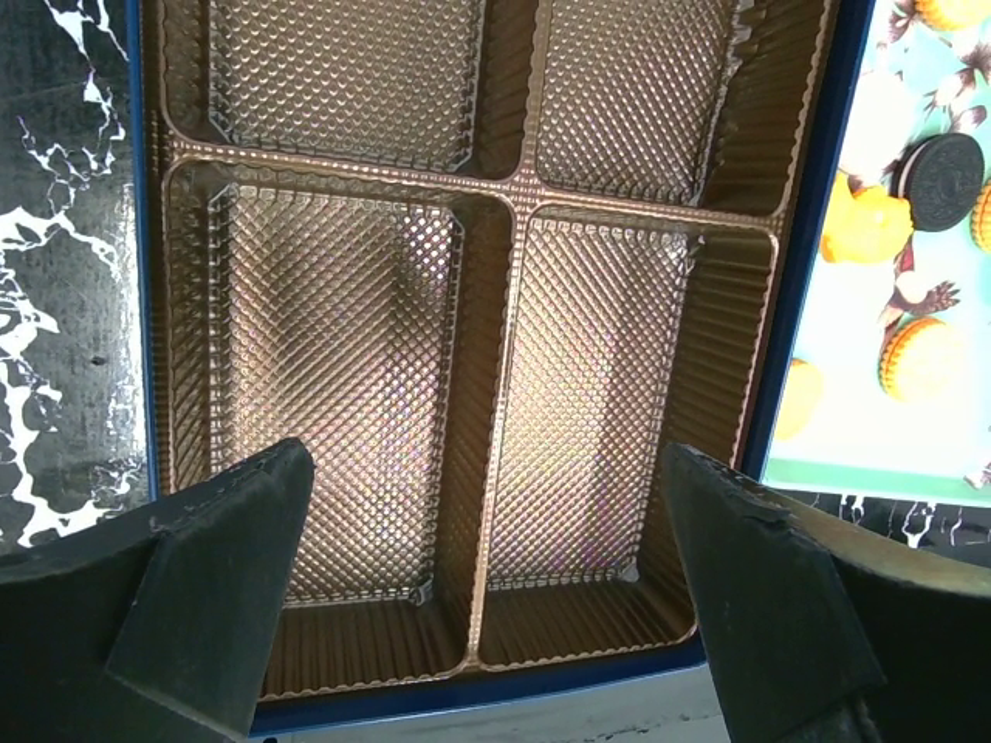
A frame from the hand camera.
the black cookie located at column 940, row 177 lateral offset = 214 mm to the right.
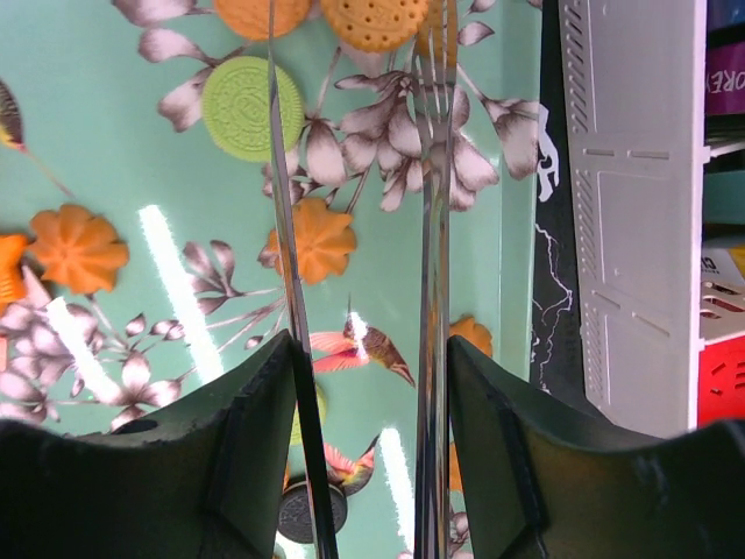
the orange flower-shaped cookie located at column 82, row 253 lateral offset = 135 mm to the left.
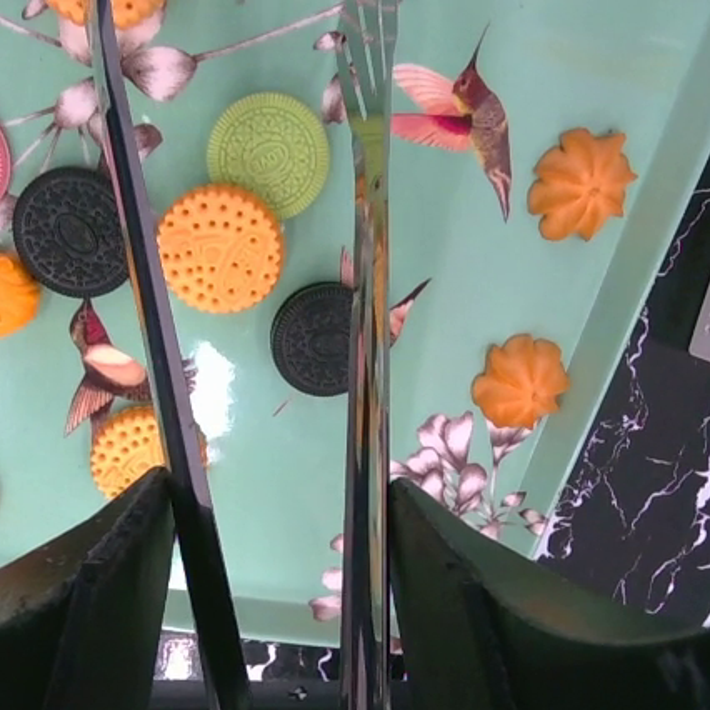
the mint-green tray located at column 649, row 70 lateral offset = 141 mm to the right.
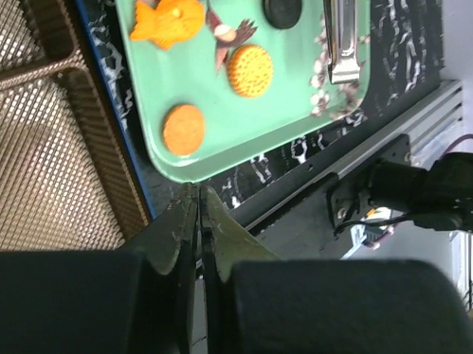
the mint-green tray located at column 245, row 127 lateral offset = 39 mm to the right.
